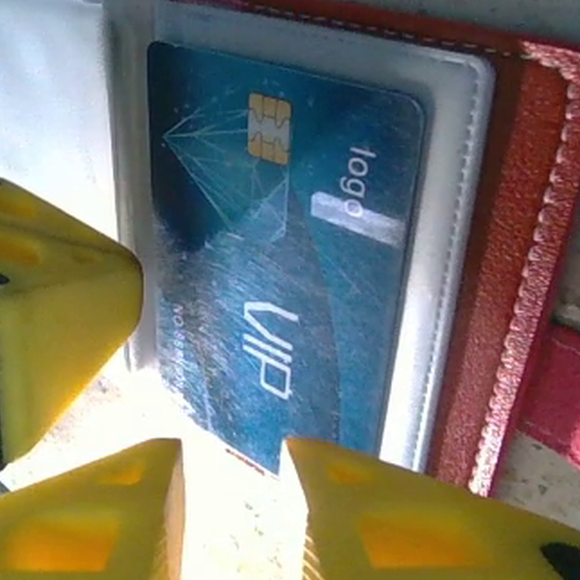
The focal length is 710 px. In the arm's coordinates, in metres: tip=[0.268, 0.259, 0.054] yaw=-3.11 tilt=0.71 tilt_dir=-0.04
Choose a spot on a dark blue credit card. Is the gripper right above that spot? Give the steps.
Dark blue credit card: at (273, 261)
Spot straight below the gripper: (371, 351)
Gap right in the image ≈ -0.021 m
Gap up in the image ≈ 0.010 m
Image right, in the arm's axes = (cos(yaw), sin(yaw)) = (cos(-3.11), sin(-3.11)) = (-1.000, -0.032)
Image up, in the arm's axes = (-sin(yaw), cos(yaw)) = (0.032, -1.000)
Move = gap right × image right + gap up × image up = -0.021 × (-1.000, -0.032) + 0.010 × (0.032, -1.000) = (0.021, -0.009) m
Target = tip + move = (0.268, 0.259) + (0.021, -0.009) = (0.289, 0.250) m
Distance to move = √(0.021² + (-0.009)²) = 0.023 m
Lined up (within 0.02 m)? 0.023 ≥ 0.02, so no
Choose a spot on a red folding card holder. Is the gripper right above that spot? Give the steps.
Red folding card holder: at (528, 241)
Spot straight below the gripper: (371, 351)
Gap right in the image ≈ 0.022 m
Gap up in the image ≈ 0.026 m
Image right, in the arm's axes = (cos(yaw), sin(yaw)) = (cos(-3.11), sin(-3.11)) = (-1.000, -0.032)
Image up, in the arm's axes = (-sin(yaw), cos(yaw)) = (0.032, -1.000)
Move = gap right × image right + gap up × image up = 0.022 × (-1.000, -0.032) + 0.026 × (0.032, -1.000) = (-0.021, -0.027) m
Target = tip + move = (0.268, 0.259) + (-0.021, -0.027) = (0.247, 0.232) m
Distance to move = √((-0.021)² + (-0.027)²) = 0.034 m
Lined up (within 0.02 m)? 0.034 ≥ 0.02, so no
